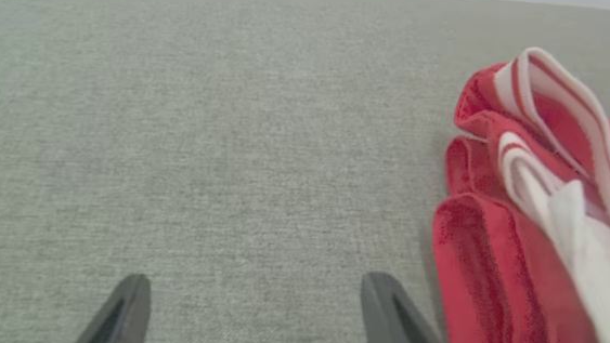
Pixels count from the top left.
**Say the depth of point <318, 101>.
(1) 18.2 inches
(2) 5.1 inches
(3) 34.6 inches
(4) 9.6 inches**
4

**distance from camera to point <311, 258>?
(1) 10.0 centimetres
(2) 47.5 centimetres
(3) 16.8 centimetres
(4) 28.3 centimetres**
3

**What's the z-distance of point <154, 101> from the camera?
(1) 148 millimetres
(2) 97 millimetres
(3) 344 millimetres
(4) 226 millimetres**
4

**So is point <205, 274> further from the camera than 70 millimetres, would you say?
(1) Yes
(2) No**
1

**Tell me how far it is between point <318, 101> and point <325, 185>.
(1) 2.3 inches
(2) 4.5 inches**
1

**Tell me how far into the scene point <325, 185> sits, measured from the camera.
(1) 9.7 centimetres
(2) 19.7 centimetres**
2

